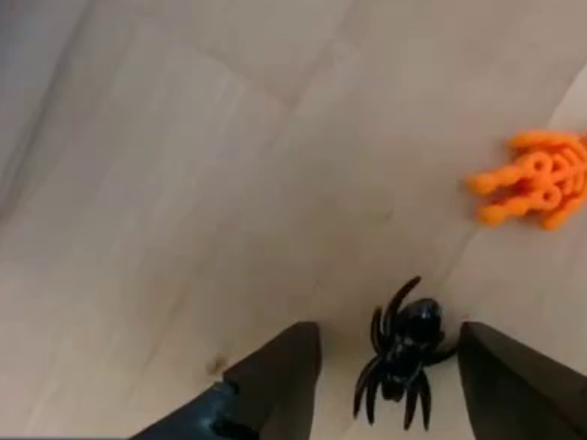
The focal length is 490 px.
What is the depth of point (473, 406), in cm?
9.5
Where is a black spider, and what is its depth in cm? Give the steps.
Location: (404, 329)
Edges: (373, 345), (442, 361)
Apparent span = √((442 - 373)² + (361 - 345)²) = 71 px
Physical span ≈ 1.6 cm
Distance = focal length × physical span / apparent span = 490 × 1.6 / 71 = 11.0 cm
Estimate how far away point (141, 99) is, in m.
0.10
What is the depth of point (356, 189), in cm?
10.2
